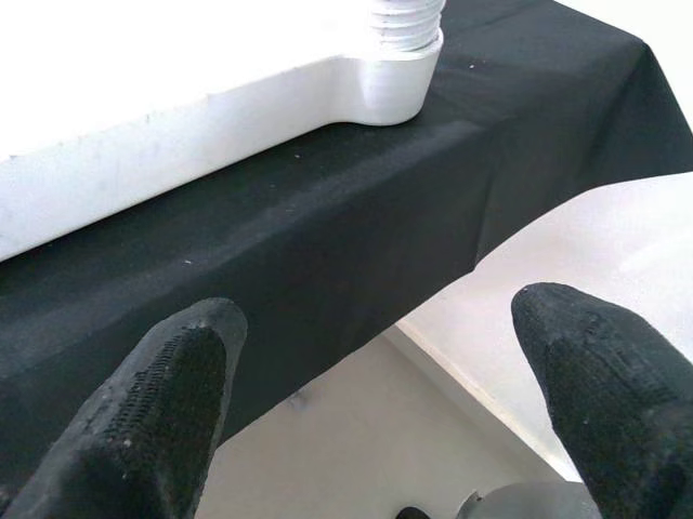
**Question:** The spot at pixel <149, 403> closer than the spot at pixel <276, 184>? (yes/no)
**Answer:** Yes.

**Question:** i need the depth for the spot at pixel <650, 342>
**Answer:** 7.0 centimeters.

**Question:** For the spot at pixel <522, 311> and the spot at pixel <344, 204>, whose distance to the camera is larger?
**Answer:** The spot at pixel <344, 204>.

